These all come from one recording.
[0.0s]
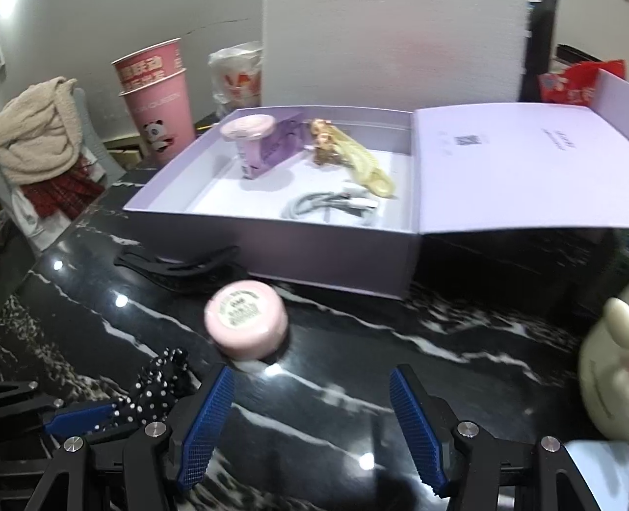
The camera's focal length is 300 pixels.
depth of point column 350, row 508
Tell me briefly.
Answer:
Approximately 10.8 centimetres.
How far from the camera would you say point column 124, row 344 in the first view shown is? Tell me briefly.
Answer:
Roughly 18.4 centimetres.
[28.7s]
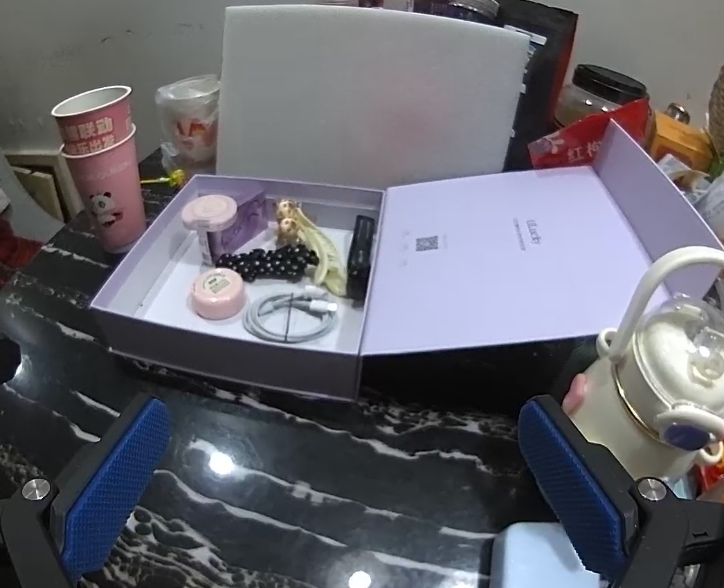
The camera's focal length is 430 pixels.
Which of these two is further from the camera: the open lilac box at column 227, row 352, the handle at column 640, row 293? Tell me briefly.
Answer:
The open lilac box, by depth.
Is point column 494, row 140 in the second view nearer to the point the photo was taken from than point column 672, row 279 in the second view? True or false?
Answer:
False
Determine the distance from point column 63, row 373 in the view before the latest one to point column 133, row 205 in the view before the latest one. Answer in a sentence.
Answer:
That's roughly 15.2 centimetres.
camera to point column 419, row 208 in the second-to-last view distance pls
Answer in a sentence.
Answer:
It's about 16.8 centimetres away.
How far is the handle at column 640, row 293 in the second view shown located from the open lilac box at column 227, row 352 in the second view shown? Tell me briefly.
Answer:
Close to 26.4 centimetres.
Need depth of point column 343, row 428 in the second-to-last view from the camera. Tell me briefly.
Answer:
Approximately 13.9 centimetres.
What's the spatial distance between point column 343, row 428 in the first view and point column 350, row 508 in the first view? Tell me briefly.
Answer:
Somewhere around 4.5 centimetres.
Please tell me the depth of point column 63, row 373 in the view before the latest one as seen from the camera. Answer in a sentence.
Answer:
The camera is 16.5 centimetres from point column 63, row 373 in the view before the latest one.
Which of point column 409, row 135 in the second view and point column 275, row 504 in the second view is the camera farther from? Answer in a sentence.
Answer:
Point column 409, row 135 in the second view sits farther back.
